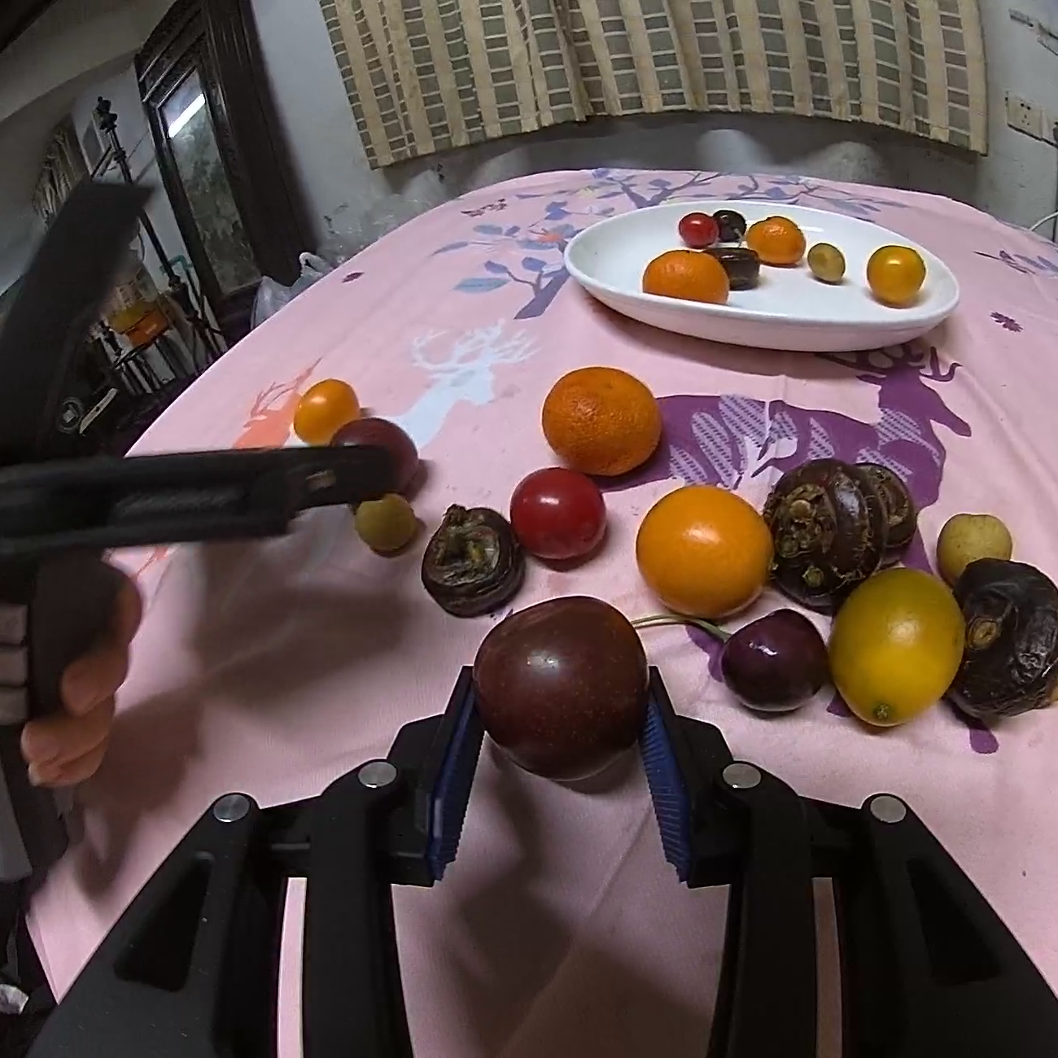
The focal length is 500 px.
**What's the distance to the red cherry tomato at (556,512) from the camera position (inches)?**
6 inches

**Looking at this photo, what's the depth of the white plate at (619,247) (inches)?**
13 inches

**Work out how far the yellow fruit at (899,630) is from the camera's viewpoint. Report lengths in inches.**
4 inches

